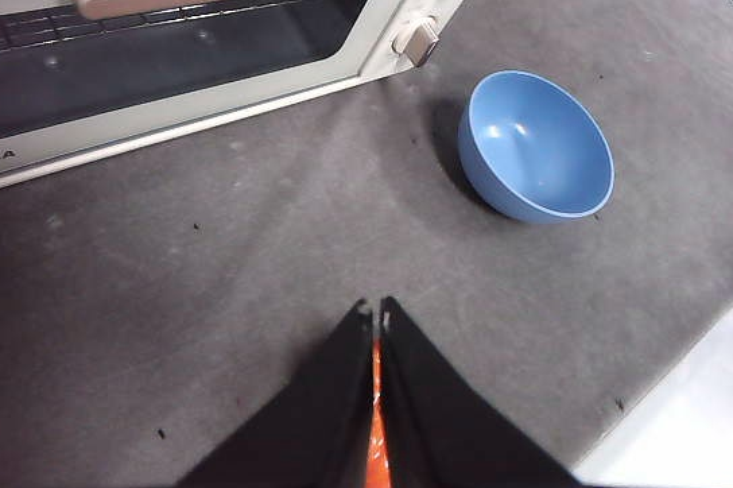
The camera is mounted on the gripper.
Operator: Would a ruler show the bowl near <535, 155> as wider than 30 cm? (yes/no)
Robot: No
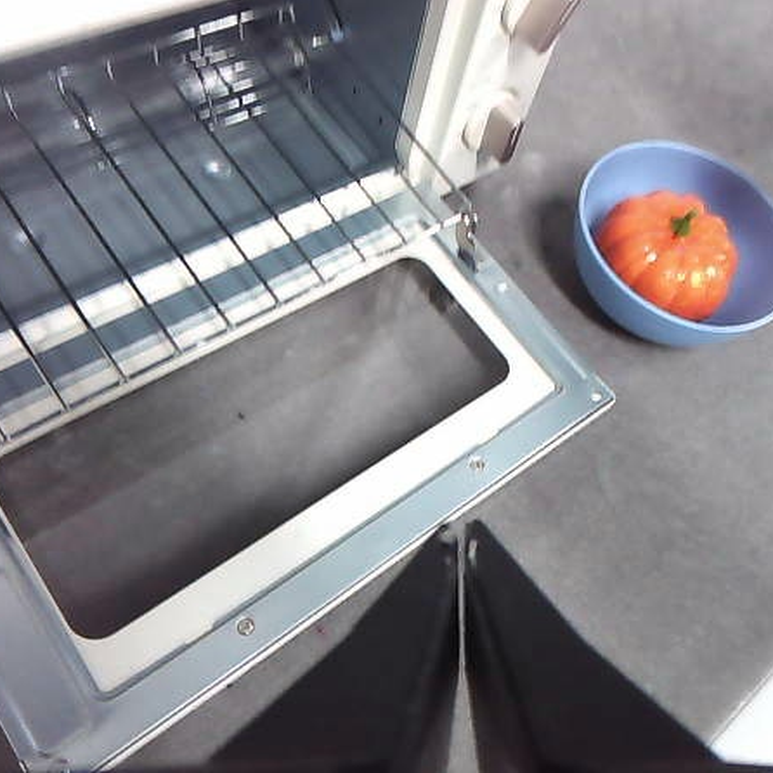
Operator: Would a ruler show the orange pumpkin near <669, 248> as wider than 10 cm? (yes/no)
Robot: No
